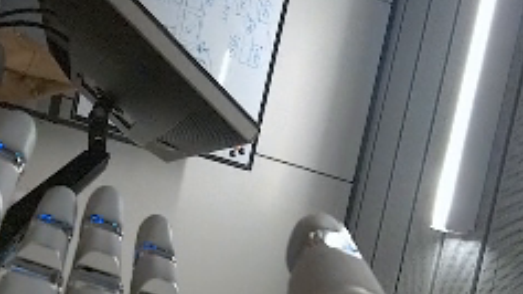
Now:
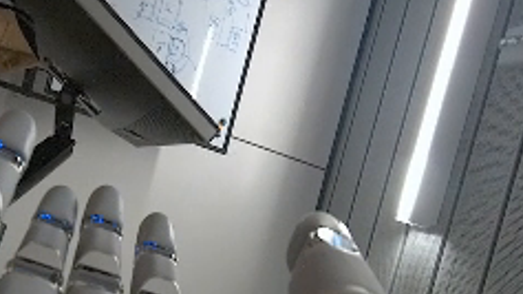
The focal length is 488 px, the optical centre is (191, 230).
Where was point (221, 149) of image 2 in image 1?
[246, 166]
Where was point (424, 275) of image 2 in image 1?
[464, 283]
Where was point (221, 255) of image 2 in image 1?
[250, 273]
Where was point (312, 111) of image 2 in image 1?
[335, 124]
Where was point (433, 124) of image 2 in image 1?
[464, 128]
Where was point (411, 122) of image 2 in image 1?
[440, 129]
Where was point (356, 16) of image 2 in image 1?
[375, 28]
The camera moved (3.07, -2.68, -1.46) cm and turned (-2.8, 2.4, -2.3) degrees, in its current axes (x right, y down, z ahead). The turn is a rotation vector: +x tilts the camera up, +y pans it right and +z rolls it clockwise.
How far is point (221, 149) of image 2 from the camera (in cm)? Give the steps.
In image 1: (246, 166)
Lens distortion: small, but non-square pixels can throw off triangulation
Depth by eye ≈ 211.7 cm
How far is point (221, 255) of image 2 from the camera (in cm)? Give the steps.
In image 1: (250, 273)
Lens distortion: small
With the camera's turn undone = (250, 273) rotated by (2.8, -2.4, 2.3) degrees = (228, 251)
Disparity in x = 228 − 221 = 7 px, too small to triangulate
Depth by eye ≈ 241.0 cm
